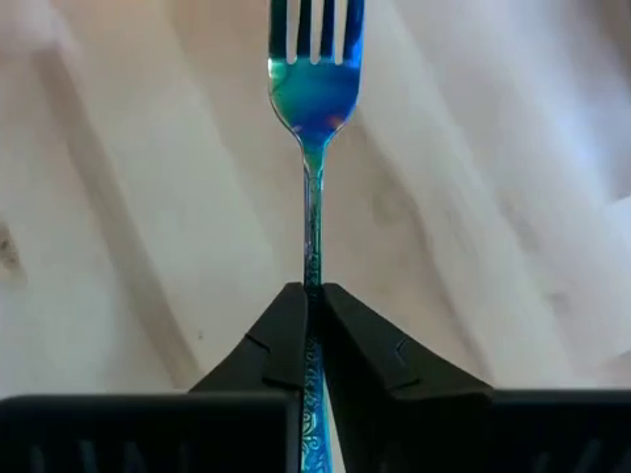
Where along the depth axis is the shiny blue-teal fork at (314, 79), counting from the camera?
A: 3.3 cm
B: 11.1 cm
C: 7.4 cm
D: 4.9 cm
B

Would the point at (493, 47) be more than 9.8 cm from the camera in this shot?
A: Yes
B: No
A

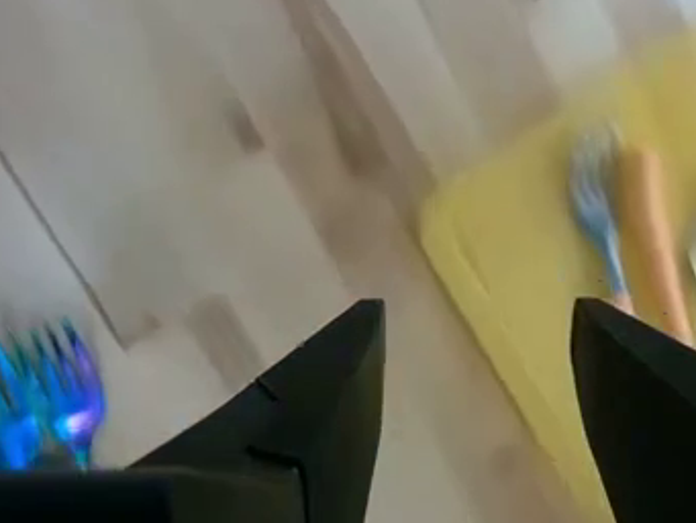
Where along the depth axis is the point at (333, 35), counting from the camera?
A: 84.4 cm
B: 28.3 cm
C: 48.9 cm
B

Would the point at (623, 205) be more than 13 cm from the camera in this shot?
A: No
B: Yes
B

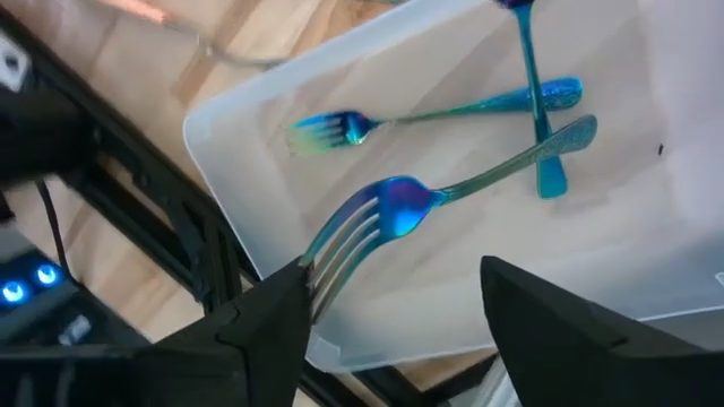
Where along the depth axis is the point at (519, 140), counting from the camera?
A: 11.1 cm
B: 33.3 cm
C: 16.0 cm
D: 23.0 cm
D

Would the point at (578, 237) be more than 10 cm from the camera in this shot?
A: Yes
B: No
A

